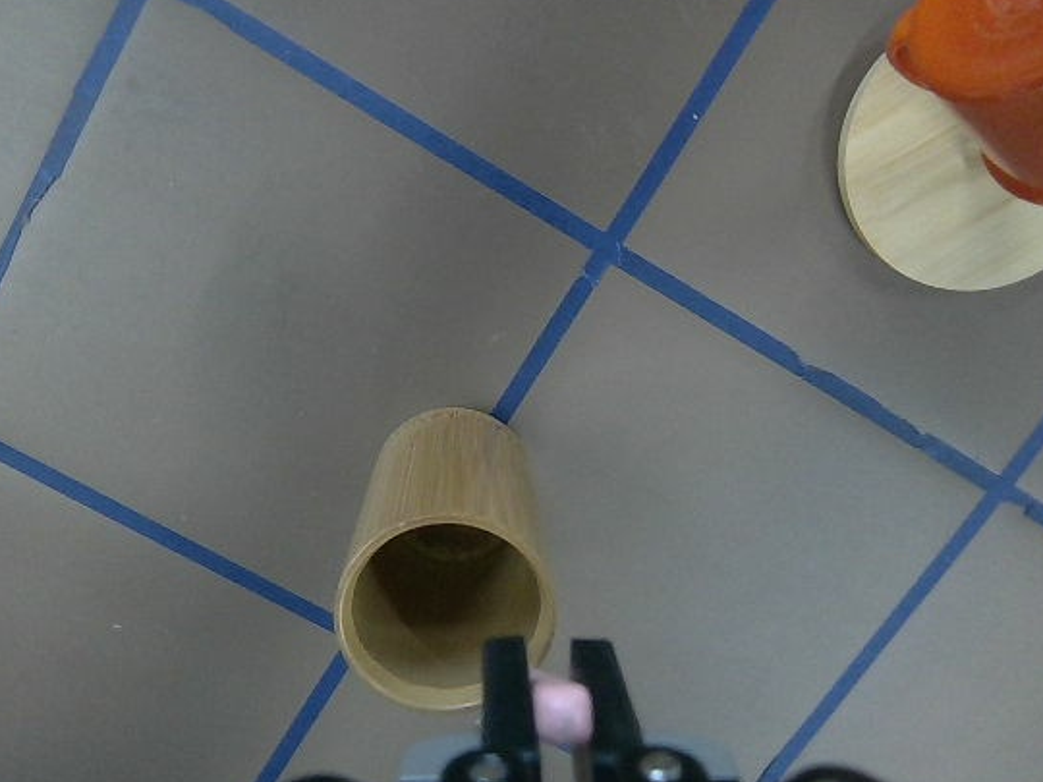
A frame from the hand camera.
Input: Tell me the width of the cup located at (x=445, y=574) in the real world. Report lengths in inches. Answer in JSON.
Output: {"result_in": 2.9}
Input: What depth would a depth sensor at the camera report for the cup located at (x=445, y=574)? Report lengths in inches. Answer in JSON.
Output: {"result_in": 17.1}
